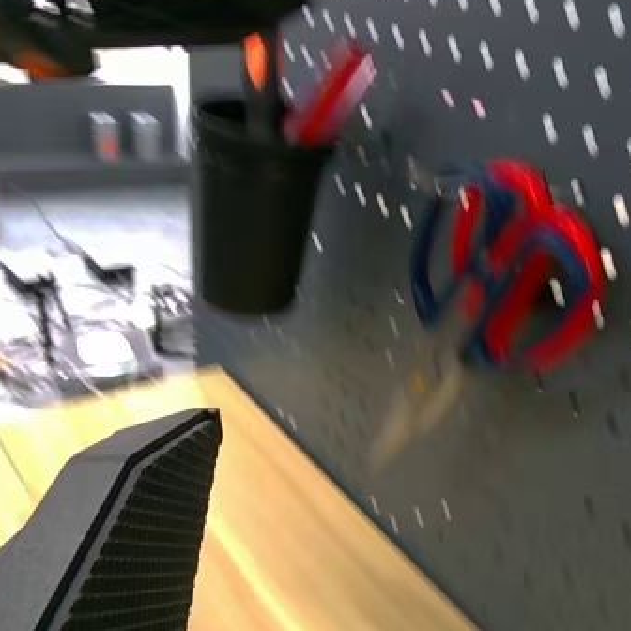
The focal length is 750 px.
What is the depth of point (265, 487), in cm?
56.3
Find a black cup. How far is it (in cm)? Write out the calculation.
Location: (260, 179)
Opposite edges: (198, 205), (312, 205)
Apparent span = 312 − 198 = 114 px
Real span ≈ 6.2 cm
Depth = focal length × real span ÷ apparent span = 750 × 6.2 ÷ 114 = 40.8 cm
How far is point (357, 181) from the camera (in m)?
0.441
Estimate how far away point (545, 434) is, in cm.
35.7
